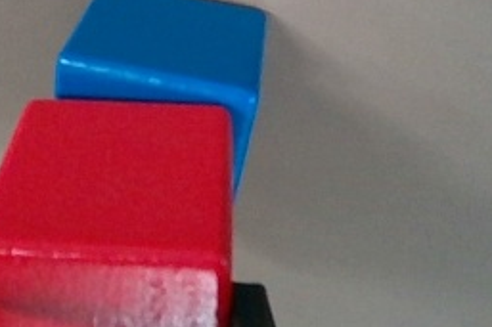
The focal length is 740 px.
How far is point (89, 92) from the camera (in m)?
0.177
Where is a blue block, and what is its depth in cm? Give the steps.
Position in the image: (146, 43)
Opposite edges: (61, 53), (258, 100)
Span in the image = √((258 − 61)² + (100 − 53)²) = 203 px
Physical span ≈ 4.8 cm
Distance from the camera = focal length × physical span / span in the image = 740 × 4.8 / 203 = 17.5 cm
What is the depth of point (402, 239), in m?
0.237
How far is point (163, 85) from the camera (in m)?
0.173
